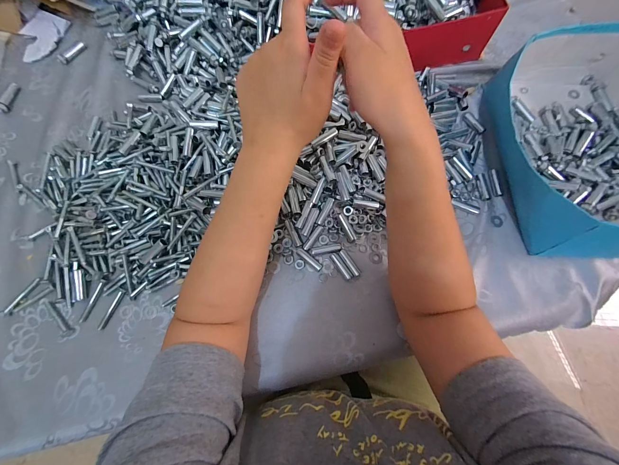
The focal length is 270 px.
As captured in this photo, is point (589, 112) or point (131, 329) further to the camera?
point (589, 112)

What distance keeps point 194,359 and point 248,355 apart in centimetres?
9.7

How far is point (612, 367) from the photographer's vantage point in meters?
1.033

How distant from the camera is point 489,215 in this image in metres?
0.372

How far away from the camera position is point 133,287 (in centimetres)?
34.3

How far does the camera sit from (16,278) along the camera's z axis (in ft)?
1.151

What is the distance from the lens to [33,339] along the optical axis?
333 millimetres

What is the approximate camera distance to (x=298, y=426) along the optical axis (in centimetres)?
26.4

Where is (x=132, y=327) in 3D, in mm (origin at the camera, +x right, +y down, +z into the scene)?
(-223, 119, 335)

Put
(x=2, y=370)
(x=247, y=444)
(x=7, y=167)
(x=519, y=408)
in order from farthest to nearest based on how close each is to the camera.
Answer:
(x=7, y=167), (x=2, y=370), (x=247, y=444), (x=519, y=408)

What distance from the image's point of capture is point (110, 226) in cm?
35.7

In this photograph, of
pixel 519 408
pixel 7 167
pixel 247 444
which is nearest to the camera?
pixel 519 408

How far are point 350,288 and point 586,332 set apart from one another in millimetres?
1331

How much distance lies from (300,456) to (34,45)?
740 mm

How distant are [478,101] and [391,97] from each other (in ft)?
1.124

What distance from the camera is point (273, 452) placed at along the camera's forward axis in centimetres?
23.5

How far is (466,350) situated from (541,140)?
359 millimetres

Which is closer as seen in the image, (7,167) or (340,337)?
(340,337)

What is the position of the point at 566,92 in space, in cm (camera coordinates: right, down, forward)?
(41.3, -22.5, 42.7)

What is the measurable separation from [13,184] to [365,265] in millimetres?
526

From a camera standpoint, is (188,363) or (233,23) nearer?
(188,363)

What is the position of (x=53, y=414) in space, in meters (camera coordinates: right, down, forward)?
(-0.294, 0.210, 0.305)

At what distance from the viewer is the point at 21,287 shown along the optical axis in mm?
345
